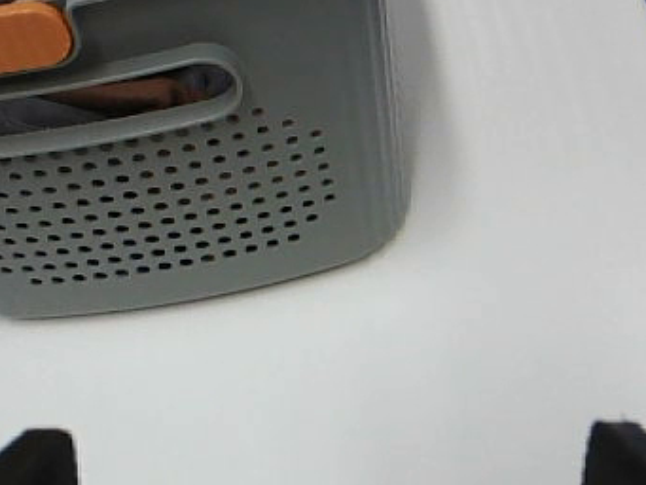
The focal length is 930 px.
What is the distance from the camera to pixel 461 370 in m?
0.415

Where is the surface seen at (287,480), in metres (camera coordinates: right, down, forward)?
(-0.015, 0.100, 0.395)

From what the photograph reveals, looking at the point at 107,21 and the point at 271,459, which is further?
the point at 271,459

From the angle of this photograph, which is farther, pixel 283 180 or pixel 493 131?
pixel 493 131

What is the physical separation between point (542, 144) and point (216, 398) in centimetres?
21.7

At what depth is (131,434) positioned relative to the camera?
1.380 feet

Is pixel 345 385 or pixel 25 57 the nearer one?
pixel 25 57

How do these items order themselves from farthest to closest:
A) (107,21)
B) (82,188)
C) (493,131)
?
(493,131) > (82,188) > (107,21)

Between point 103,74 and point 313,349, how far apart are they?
16.7cm

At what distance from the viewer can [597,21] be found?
0.552 meters

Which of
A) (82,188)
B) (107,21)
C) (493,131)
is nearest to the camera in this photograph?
(107,21)

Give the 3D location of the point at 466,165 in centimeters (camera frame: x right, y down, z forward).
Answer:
(7.6, -4.1, 49.4)

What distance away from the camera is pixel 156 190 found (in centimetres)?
39.1

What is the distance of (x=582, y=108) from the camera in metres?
0.507

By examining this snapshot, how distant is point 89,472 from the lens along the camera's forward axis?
41.2 centimetres

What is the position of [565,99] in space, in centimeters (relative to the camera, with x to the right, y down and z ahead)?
(13.3, -7.9, 51.4)

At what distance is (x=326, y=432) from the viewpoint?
406 mm

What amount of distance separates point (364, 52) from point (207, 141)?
0.234 feet

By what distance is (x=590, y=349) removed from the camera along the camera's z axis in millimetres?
412

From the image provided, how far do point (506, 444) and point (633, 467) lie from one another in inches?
11.64

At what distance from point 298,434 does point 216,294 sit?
0.295 ft

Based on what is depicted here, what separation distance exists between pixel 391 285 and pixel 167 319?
0.364ft

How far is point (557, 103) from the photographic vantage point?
1.683ft
